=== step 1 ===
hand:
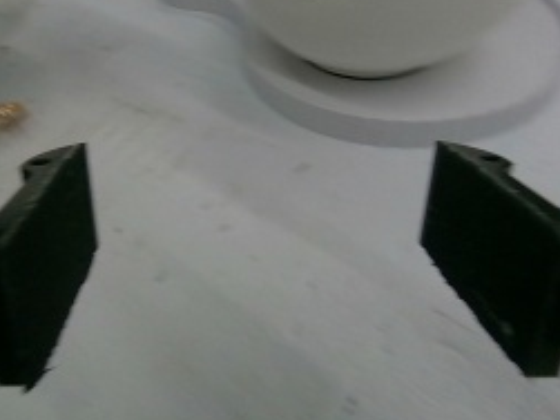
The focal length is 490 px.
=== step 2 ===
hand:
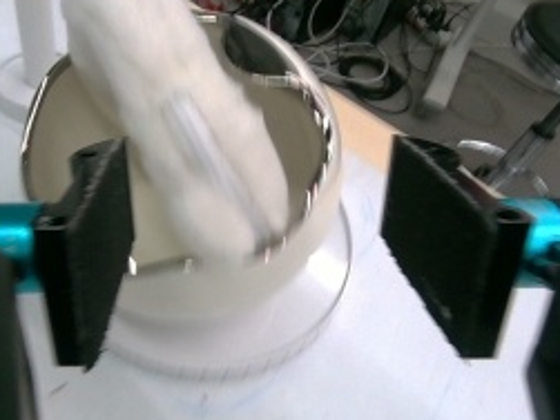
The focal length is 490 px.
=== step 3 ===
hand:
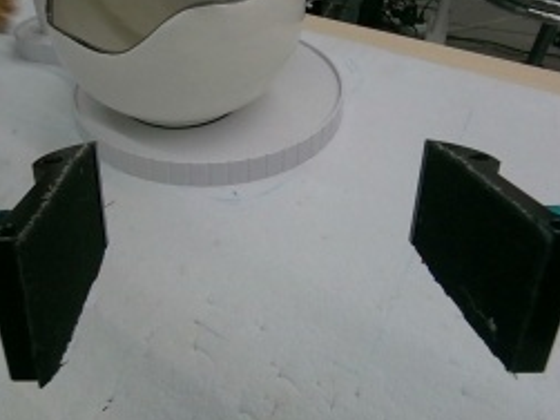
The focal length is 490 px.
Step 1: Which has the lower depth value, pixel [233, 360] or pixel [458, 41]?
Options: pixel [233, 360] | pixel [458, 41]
pixel [233, 360]

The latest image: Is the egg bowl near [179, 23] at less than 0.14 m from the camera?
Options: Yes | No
No

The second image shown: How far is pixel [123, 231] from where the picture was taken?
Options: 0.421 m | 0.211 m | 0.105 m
0.105 m

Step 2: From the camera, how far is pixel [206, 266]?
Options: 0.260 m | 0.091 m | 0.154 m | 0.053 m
0.154 m

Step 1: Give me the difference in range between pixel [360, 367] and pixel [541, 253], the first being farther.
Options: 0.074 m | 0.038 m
0.074 m

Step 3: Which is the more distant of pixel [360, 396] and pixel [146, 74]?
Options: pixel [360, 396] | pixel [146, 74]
pixel [146, 74]

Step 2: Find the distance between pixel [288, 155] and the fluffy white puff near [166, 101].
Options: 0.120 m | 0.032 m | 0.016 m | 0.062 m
0.062 m

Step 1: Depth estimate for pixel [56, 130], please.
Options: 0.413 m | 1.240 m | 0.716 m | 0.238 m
0.238 m

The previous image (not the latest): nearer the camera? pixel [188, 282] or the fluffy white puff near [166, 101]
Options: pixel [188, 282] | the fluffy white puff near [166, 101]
the fluffy white puff near [166, 101]

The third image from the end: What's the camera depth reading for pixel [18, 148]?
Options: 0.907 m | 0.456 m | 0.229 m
0.229 m

